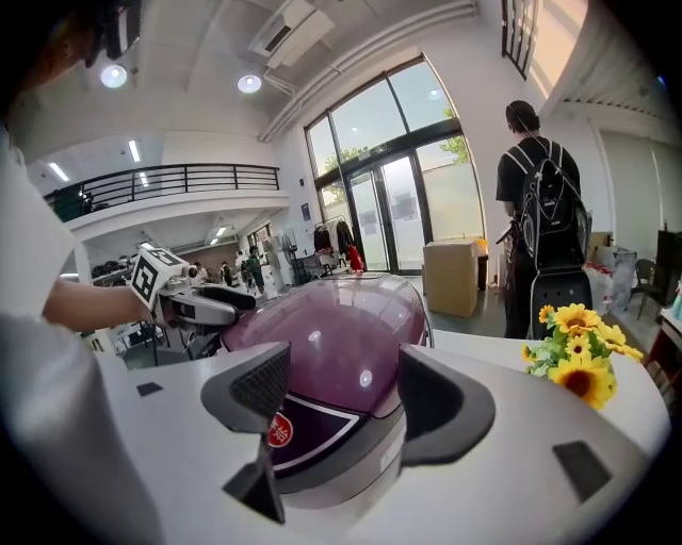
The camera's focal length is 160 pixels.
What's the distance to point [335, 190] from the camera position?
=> 387 centimeters
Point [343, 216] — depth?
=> 376 centimeters
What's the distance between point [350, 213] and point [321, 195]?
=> 114 centimeters
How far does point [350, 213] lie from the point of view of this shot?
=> 370 centimeters
